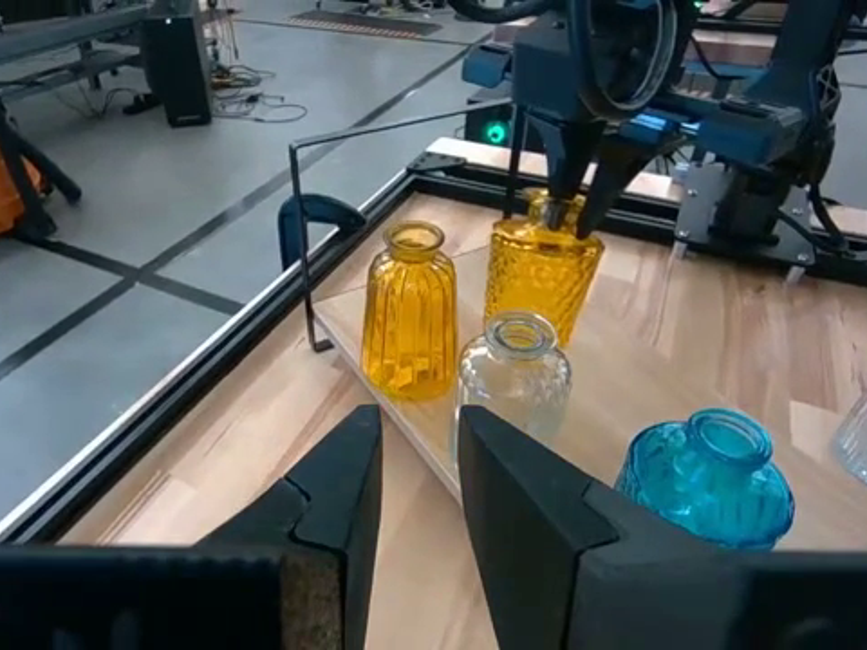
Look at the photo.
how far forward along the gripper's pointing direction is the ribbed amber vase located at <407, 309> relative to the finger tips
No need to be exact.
Along the tool axis, the ribbed amber vase located at <407, 309> sits beyond the tool tip by 24 cm.

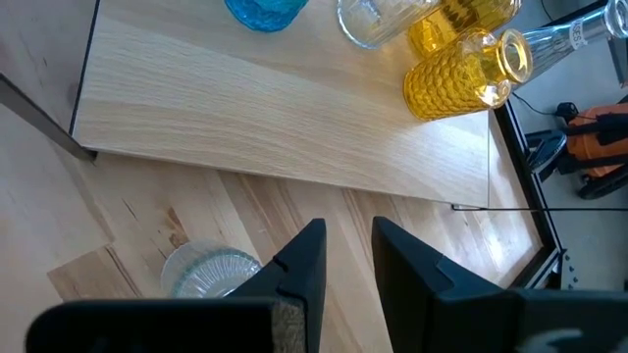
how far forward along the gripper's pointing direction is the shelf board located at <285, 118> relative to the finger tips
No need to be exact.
Along the tool axis, the shelf board located at <285, 118> sits beyond the tool tip by 16 cm.

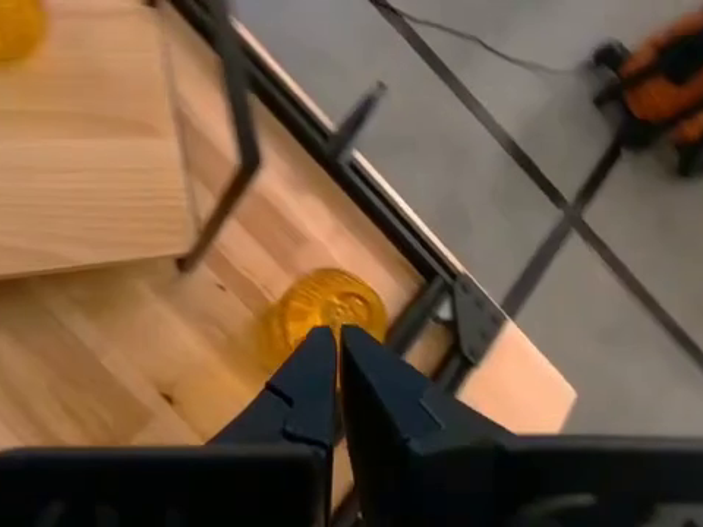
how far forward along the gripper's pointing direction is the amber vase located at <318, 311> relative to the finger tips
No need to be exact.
Along the tool axis, the amber vase located at <318, 311> sits beyond the tool tip by 17 cm.

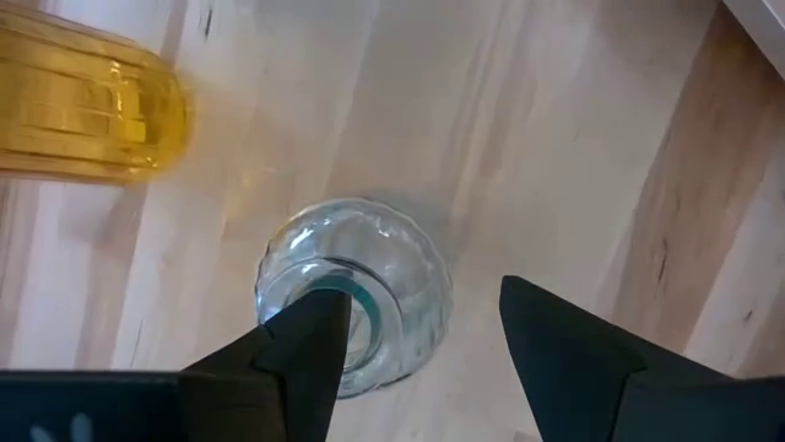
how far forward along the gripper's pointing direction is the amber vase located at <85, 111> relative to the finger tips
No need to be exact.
Along the tool axis, the amber vase located at <85, 111> sits beyond the tool tip by 6 cm.

